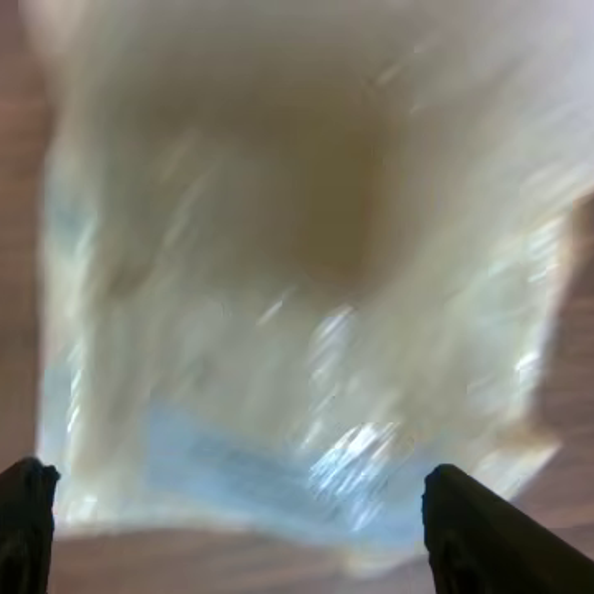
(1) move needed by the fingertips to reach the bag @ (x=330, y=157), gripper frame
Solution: right by 0.020 meters, up by 0.046 meters and forward by 0.068 meters
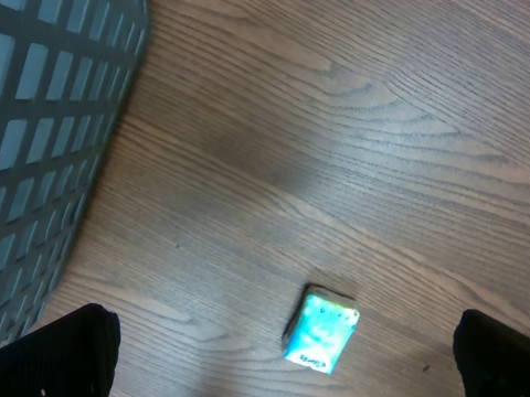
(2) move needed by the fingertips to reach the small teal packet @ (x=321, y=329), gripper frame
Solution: right by 0.037 meters, down by 0.187 meters and forward by 0.179 meters
